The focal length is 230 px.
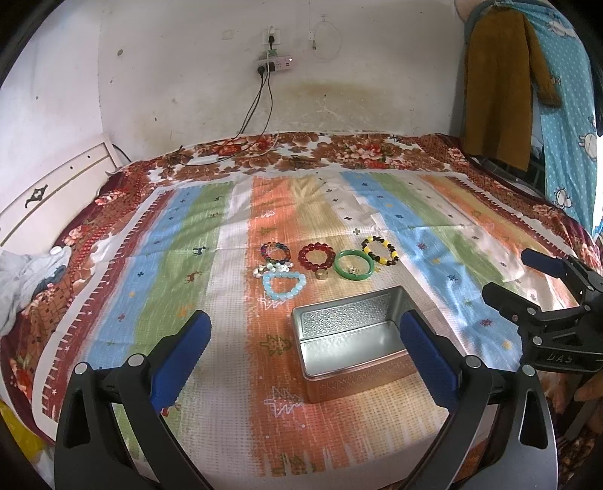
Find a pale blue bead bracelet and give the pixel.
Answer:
[283, 287]

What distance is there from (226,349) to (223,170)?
78.5 cm

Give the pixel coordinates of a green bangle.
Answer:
[353,265]

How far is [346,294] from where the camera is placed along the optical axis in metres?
0.356

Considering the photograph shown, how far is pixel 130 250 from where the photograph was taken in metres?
0.452

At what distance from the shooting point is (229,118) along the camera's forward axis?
3.173 ft

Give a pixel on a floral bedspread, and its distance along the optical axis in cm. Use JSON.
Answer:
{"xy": [339, 147], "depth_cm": 99.7}

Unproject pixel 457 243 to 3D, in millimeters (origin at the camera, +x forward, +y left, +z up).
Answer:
(470, -364, 14)

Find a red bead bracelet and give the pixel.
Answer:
(316, 257)

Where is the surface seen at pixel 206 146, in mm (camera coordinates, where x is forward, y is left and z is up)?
(995, 493, 511)

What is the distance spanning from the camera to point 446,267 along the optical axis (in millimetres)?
401

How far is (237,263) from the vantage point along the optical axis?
16.58 inches

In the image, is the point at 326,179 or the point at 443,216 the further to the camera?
the point at 326,179

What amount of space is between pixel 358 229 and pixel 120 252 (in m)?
0.587

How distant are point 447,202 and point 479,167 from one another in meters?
0.596

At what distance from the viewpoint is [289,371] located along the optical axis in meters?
0.250

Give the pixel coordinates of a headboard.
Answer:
(49, 189)

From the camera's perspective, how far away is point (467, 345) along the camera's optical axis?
0.822 feet

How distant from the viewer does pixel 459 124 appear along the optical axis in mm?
1116

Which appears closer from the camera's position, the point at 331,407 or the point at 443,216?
the point at 331,407

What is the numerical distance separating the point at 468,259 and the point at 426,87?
1151mm

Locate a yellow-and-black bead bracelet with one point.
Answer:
[380,251]
